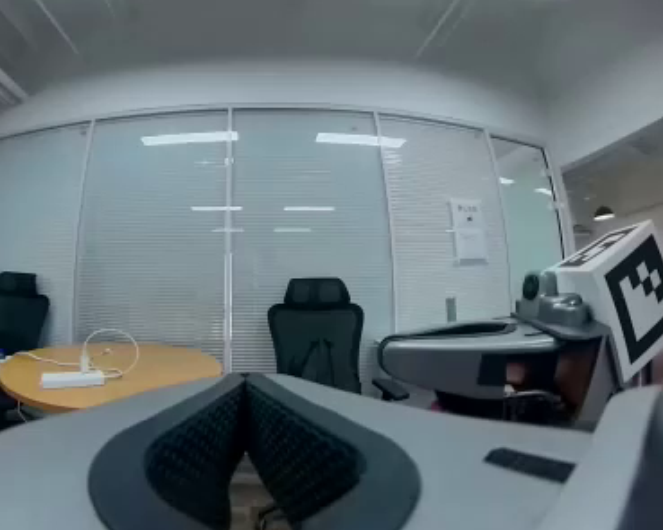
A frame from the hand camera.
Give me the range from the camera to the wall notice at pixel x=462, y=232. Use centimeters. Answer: 205.0 centimeters
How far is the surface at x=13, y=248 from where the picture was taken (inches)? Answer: 42.6 inches
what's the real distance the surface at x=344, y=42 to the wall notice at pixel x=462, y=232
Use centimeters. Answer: 181.2 centimeters
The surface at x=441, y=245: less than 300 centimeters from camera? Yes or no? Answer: yes
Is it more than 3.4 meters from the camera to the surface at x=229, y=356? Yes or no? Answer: no
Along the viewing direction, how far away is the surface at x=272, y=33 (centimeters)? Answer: 177.4 centimeters
